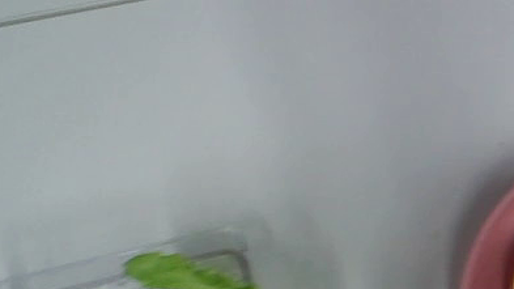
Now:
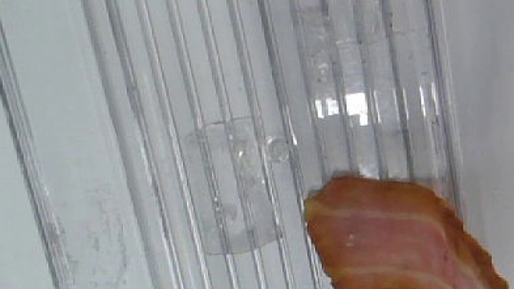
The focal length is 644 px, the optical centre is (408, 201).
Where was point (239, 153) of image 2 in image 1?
out of view
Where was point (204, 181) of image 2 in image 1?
out of view
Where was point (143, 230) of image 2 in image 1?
out of view
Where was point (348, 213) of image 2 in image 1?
out of view
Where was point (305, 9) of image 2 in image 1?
out of view
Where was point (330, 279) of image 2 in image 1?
out of view
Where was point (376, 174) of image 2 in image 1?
out of view
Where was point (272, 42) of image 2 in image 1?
out of view
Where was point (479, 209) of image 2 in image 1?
out of view
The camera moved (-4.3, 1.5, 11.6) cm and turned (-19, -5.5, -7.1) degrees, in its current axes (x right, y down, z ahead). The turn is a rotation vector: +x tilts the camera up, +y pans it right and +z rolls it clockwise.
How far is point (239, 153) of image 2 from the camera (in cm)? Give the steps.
In image 1: out of view, so can't triangulate
Depth: about 24.7 cm
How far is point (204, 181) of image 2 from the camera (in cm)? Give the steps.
In image 1: out of view, so can't triangulate
Depth: about 25.0 cm
